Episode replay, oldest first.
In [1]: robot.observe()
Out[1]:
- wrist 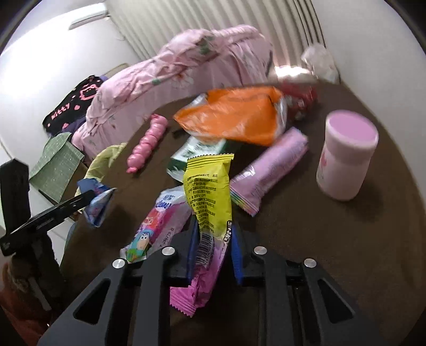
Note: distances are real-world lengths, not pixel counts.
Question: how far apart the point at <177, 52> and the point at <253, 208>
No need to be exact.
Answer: 54 centimetres

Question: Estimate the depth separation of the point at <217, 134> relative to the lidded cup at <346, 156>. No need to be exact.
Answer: 9 centimetres

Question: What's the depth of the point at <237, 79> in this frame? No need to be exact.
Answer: 46 centimetres

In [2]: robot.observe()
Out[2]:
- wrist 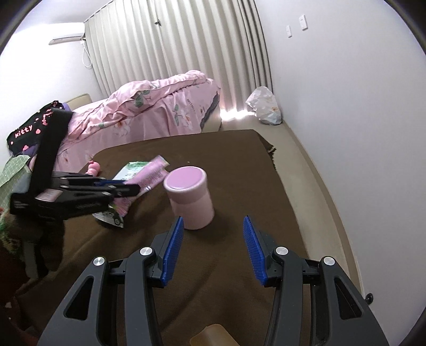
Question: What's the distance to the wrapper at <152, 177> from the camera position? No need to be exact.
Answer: 25 centimetres

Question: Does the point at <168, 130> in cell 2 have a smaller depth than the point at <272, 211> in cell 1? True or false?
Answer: False

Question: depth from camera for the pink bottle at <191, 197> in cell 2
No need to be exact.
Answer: 18 centimetres

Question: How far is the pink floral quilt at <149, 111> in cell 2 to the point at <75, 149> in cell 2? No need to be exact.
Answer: 56 centimetres

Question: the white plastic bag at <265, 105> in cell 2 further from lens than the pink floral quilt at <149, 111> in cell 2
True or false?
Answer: True

